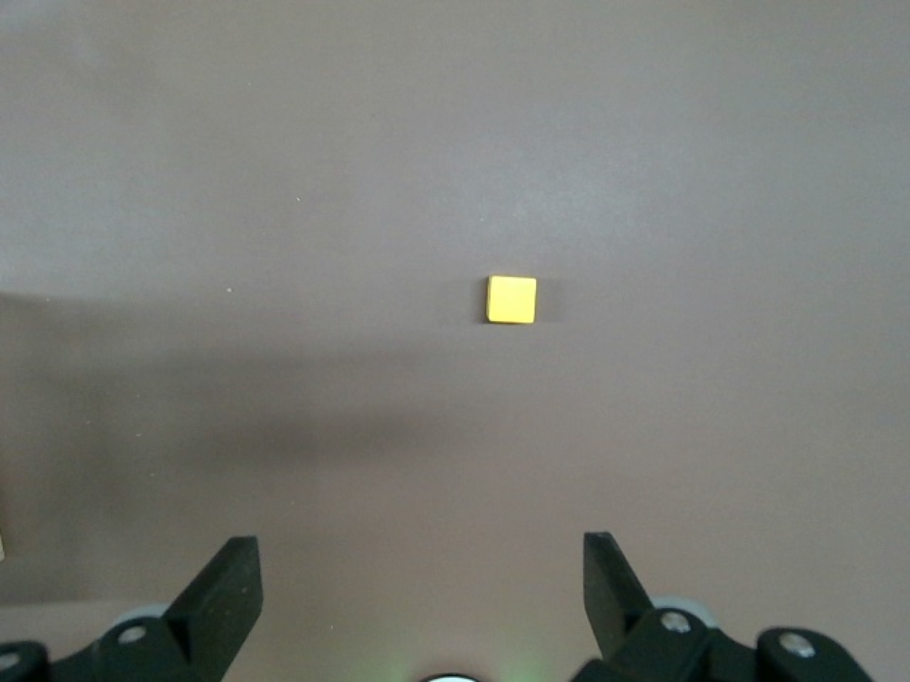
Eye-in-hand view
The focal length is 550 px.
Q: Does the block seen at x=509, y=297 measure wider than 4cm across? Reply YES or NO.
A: YES
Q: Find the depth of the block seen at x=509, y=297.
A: 61.8cm
